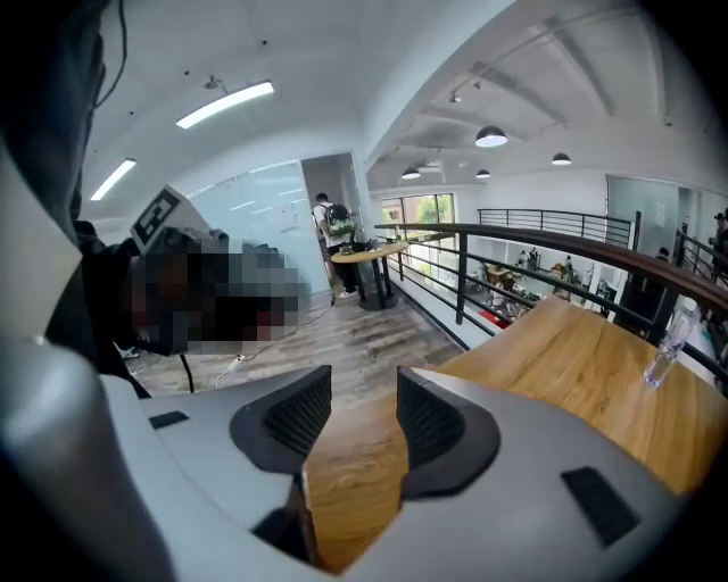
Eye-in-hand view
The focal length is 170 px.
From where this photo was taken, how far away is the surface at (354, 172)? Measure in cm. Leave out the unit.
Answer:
261.6
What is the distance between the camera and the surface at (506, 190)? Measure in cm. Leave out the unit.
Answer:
485.7
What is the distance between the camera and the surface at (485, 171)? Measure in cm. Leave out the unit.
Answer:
459.6
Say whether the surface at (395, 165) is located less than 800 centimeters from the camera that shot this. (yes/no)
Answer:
Yes.
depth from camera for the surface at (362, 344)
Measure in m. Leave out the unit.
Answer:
1.628
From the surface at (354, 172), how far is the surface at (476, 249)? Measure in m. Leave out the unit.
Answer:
5.925
